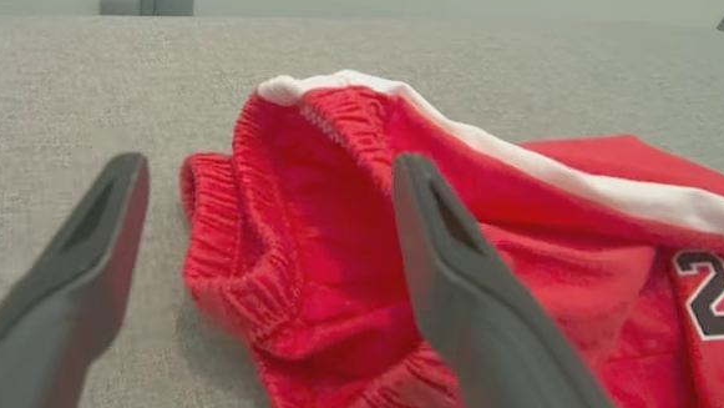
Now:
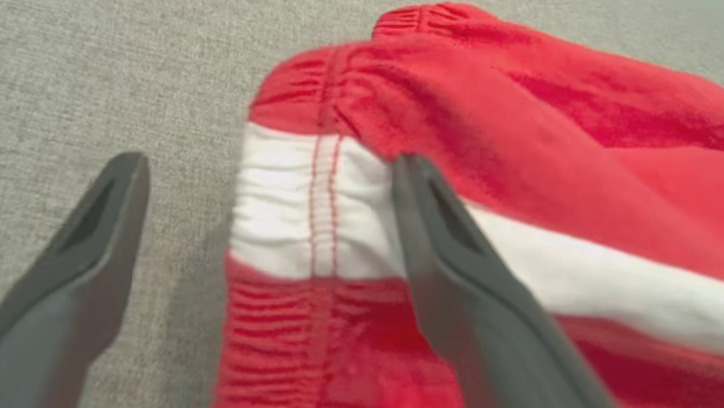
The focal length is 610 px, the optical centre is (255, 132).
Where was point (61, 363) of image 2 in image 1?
on the gripper
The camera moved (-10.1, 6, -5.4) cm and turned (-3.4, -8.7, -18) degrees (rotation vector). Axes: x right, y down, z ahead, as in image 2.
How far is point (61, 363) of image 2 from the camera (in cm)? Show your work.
Same point in image 1: it moves with the camera, so can't triangulate
Depth ≈ 7.0 cm
